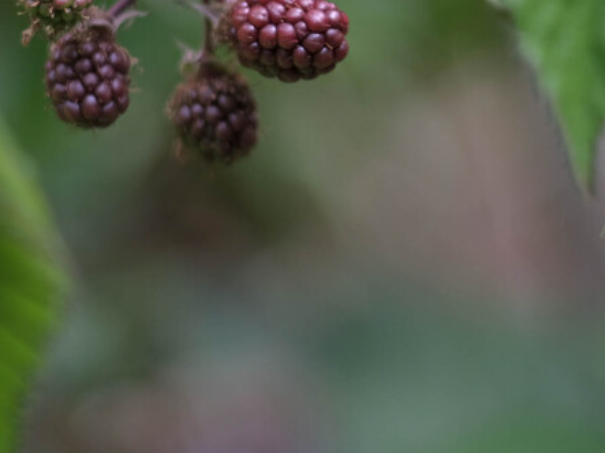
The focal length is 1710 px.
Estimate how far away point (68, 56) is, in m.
0.210
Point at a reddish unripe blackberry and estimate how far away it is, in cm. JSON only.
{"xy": [286, 33], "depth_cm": 20.3}
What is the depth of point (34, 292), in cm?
28.9
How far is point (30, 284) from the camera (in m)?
0.288
